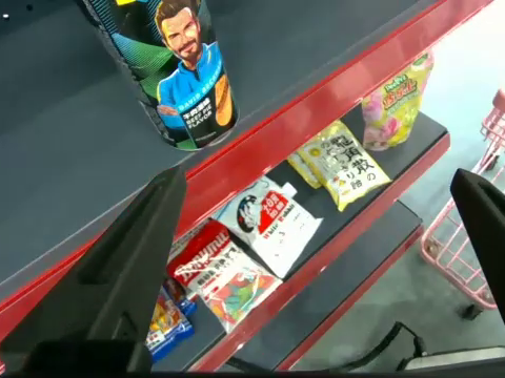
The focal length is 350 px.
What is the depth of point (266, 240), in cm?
62.5
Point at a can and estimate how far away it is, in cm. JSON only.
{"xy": [159, 35], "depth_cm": 18.4}
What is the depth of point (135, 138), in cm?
27.1
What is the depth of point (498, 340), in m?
1.011
